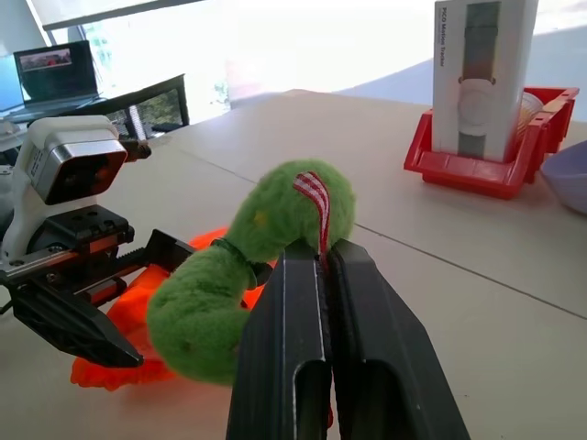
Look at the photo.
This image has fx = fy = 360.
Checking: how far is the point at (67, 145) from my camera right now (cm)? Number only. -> 19.1
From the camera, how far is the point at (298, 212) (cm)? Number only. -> 10.5
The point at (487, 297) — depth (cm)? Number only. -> 27.1
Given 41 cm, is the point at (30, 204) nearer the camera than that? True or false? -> true
